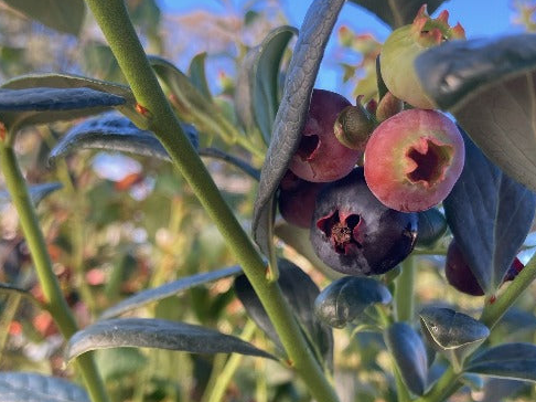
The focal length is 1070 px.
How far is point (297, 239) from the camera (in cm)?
17.4
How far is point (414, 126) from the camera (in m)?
0.13
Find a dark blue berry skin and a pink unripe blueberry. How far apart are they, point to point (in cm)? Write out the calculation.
Dark blue berry skin: at (360, 229), depth ≈ 14.6 cm
Pink unripe blueberry: at (414, 159), depth ≈ 13.4 cm
Difference across the image ≈ 1.1 cm
Depth difference = 14.6 - 13.4 = 1.2 cm
Distance = sqrt(difference across the image^2 + depth difference^2) = sqrt(1.1^2 + 1.2^2) = 1.6 cm
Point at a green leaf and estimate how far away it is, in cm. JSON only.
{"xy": [302, 90], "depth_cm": 12.6}
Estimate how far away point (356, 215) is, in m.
0.15
